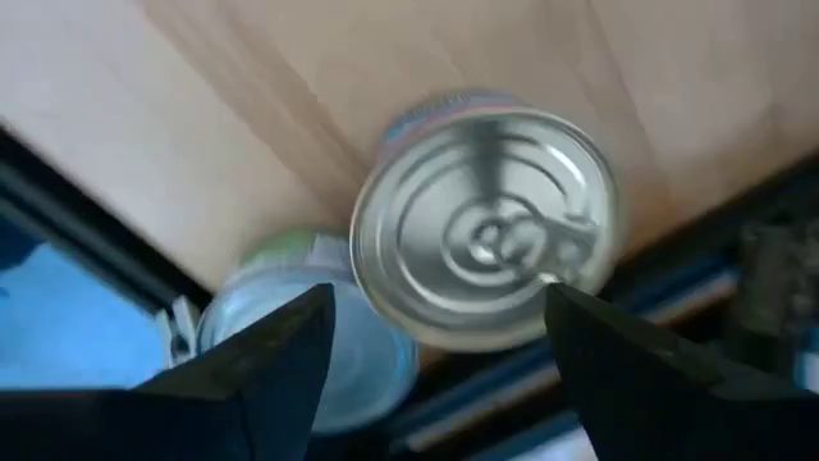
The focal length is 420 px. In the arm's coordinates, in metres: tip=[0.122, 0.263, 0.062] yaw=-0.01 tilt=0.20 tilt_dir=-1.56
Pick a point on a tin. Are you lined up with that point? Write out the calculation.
Tin: pixel (300, 260)
Where the gripper would land: (432, 163)
Offset right in the picture ≈ -0.057 m
Offset up in the picture ≈ -0.030 m
Picture right, in the arm's axes = (cos(yaw), sin(yaw)) = (cos(-0.01), sin(-0.01)) = (1.000, -0.010)
Picture up, in the arm's axes = (-sin(yaw), cos(yaw)) = (0.010, 1.000)
Move = offset right × picture right + offset up × picture up = -0.057 × (1.000, -0.010) + (-0.030) × (0.010, 1.000) = (-0.057, -0.029) m
New position = tip + move = (0.122, 0.263) + (-0.057, -0.029) = (0.065, 0.234) m
Length of the move = √((-0.057)² + (-0.029)²) = 0.064 m
Lined up (within 0.02 m)? 0.064 ≥ 0.02, so no
